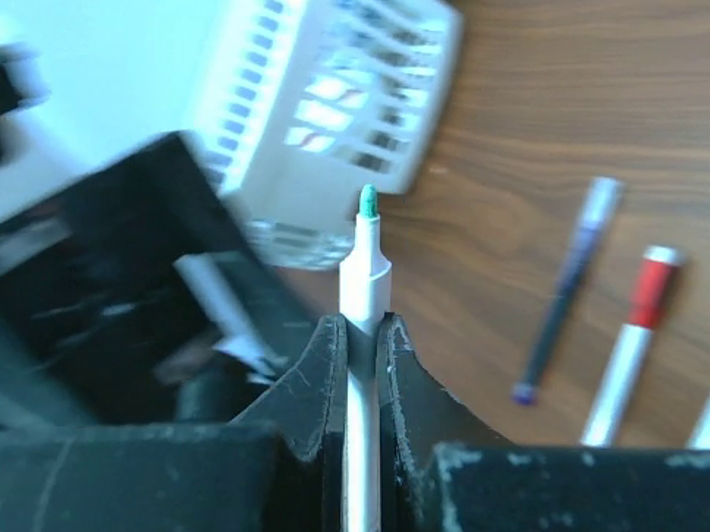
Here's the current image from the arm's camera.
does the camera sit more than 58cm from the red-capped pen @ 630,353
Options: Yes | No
No
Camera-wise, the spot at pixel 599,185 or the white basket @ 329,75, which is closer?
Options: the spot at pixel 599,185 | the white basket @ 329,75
the spot at pixel 599,185
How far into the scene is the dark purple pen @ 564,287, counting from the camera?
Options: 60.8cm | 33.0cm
33.0cm
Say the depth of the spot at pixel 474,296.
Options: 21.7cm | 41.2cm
41.2cm
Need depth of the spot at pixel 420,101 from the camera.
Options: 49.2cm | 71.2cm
49.2cm
